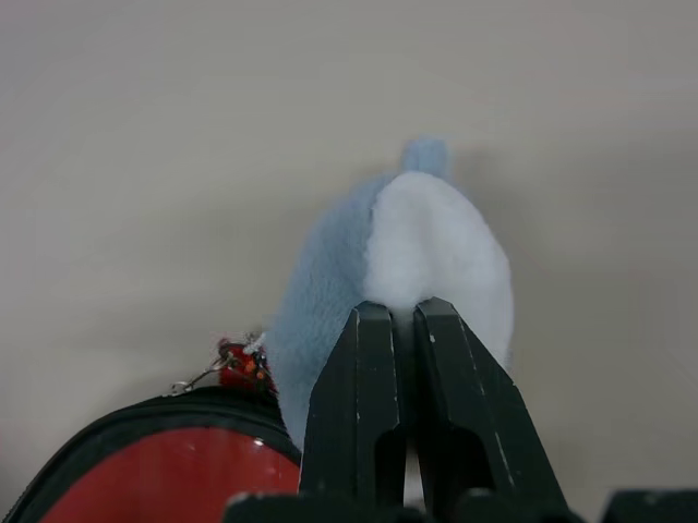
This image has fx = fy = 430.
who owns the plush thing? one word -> Unknown
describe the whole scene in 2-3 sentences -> Two black gripper fingers are pinching a soft light blue and white plush item. At the lower left there's a red object with a black rim, partly out of frame, with a small metal clasp and a red trinket near its edge. The background is a plain, pale grey-beige surface.
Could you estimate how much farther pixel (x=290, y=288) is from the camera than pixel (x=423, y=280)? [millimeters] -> Roughly 28 millimetres
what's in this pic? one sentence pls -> A black gripper is closed on a fuzzy blue and white plush item, with a round red and black object beside it on a pale surface.
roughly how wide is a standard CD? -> about 12 cm
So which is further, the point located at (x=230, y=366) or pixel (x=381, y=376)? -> The point located at (x=230, y=366)
